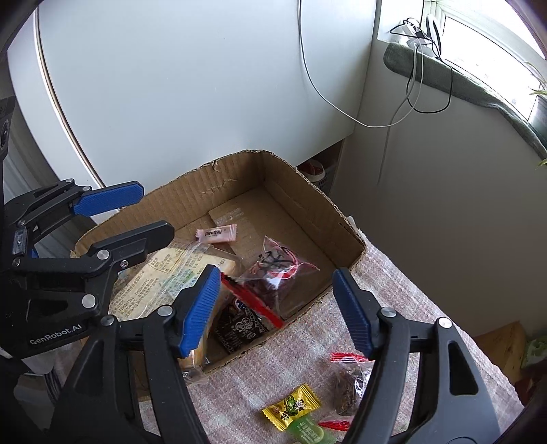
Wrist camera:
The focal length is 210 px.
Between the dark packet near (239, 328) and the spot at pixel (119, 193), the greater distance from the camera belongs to the dark packet near (239, 328).
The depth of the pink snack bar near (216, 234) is 22cm.
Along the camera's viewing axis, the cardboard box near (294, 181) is 21cm out.
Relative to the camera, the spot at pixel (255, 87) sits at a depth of 27cm.
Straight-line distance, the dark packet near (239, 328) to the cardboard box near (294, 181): 15cm.
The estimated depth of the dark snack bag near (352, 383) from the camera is 12cm.
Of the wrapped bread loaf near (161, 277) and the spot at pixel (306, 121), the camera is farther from the spot at pixel (306, 121).
